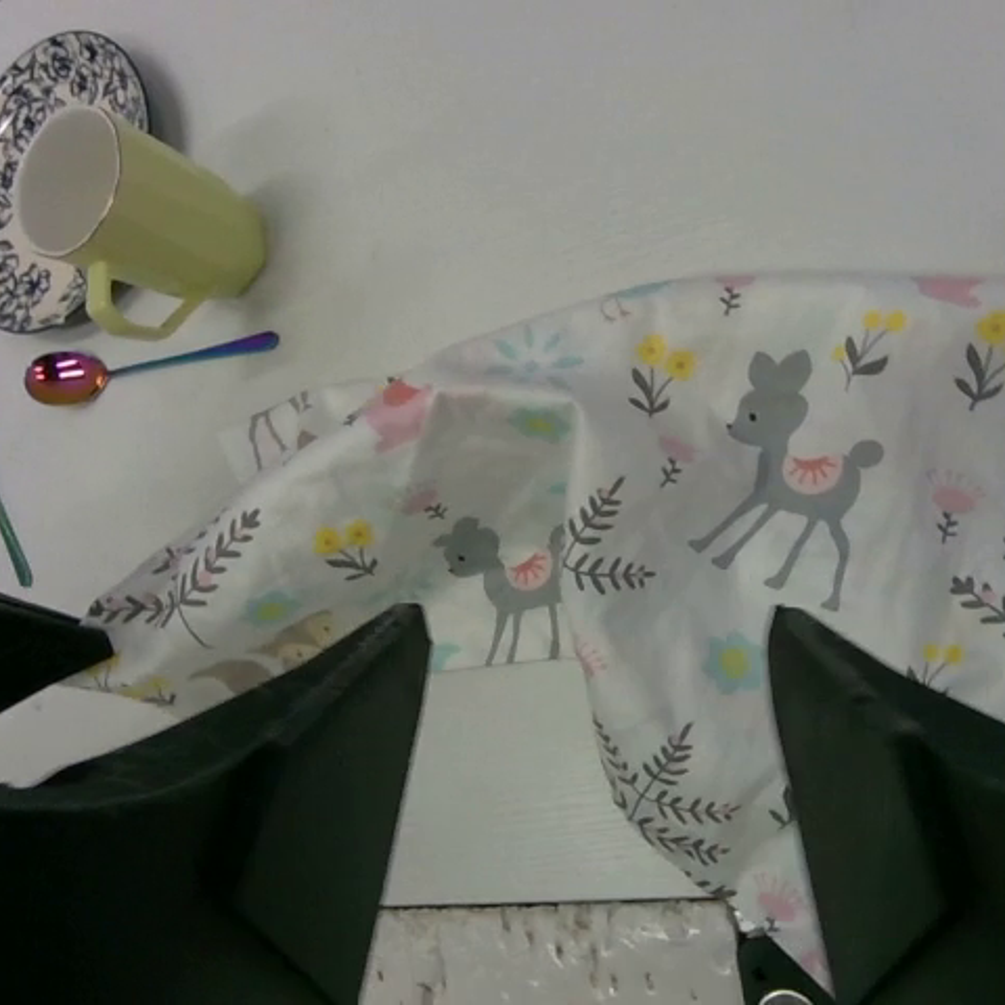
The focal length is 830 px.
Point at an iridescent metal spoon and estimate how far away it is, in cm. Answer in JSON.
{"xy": [143, 363], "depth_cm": 54.9}
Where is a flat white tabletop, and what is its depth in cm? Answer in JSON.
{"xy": [664, 126], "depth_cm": 40.4}
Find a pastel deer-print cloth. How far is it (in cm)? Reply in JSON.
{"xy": [811, 482], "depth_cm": 36.2}
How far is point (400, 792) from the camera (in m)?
0.126
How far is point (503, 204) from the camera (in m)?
0.440
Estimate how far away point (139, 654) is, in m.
0.391
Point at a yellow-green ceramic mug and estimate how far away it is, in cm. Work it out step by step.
Pixel: (151, 220)
Endpoints: (86, 288), (182, 156)
Span in the image = √((182 - 86)² + (288 - 156)²) = 163 px
Actual span ≈ 9.0 cm
Distance = focal length × actual span / span in the image = 830 × 9.0 / 163 = 45.8 cm
